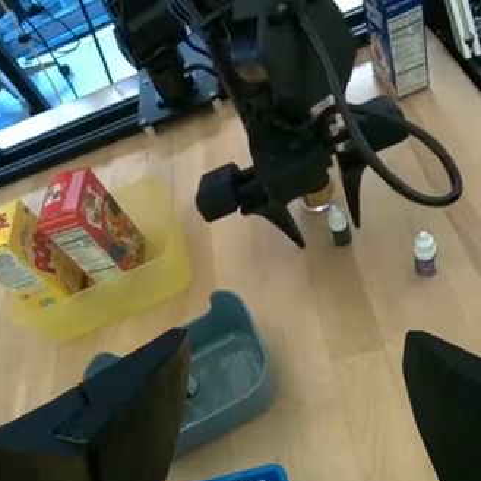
1. What distance is the red carton at <86, 224> from the camera at?
[A] 44.8 cm
[B] 31.1 cm
[C] 92.7 cm
[D] 64.4 cm
[A] 44.8 cm
2. What's the fingertip-to-target distance if the target is the yellow tray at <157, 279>?
[A] 21.1 cm
[B] 37.4 cm
[B] 37.4 cm
3. Is the red carton at <86, 224> found on the right side of the jaws from the camera's view?
[A] Yes
[B] No
[B] No
4. The yellow carton at <18, 256> - right of the hand or not?
[A] Yes
[B] No
[B] No
